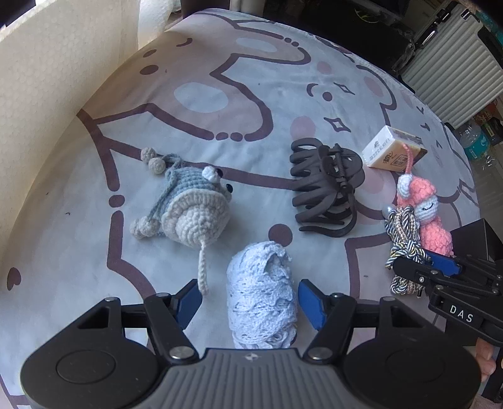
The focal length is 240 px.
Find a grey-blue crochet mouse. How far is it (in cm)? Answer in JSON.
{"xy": [192, 201], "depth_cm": 14.1}
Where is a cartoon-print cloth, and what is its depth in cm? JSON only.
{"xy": [239, 94], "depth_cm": 24.0}
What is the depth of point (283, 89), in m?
0.259
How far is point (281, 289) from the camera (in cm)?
14.9
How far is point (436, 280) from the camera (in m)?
0.148
